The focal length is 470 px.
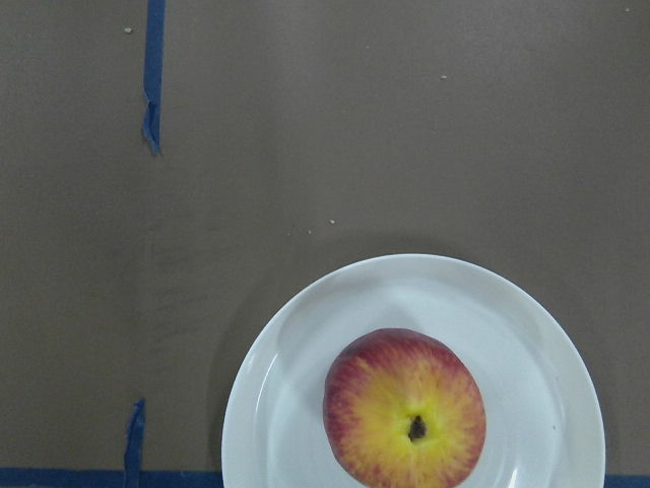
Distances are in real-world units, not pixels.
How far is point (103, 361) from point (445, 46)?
0.837 feet

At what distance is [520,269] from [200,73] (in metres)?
0.207

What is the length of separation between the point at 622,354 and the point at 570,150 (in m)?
0.115

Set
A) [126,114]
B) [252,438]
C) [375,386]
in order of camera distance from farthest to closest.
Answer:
[126,114] > [252,438] > [375,386]

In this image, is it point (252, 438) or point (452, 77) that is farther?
point (452, 77)

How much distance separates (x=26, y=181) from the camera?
0.845ft

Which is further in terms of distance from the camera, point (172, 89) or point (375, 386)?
point (172, 89)

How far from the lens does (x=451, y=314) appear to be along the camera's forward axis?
248 mm

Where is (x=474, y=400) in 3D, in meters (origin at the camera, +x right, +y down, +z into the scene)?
(0.070, 0.072, 0.221)

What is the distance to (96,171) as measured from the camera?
258mm

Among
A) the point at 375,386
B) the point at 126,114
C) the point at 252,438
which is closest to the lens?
the point at 375,386

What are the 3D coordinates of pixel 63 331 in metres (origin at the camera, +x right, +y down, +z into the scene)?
(-0.139, 0.046, 0.250)

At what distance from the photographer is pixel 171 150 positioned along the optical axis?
0.259 meters

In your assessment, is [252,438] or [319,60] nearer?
[252,438]

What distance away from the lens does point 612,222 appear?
26.1 centimetres

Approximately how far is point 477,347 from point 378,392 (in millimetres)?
68

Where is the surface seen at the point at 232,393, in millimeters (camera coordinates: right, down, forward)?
(-46, 74, 235)

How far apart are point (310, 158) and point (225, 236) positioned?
63 millimetres

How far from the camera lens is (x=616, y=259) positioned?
0.852 feet

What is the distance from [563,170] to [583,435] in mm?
142

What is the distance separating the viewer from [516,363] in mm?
247

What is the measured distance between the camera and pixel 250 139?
0.853ft

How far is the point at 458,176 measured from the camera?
0.855 feet
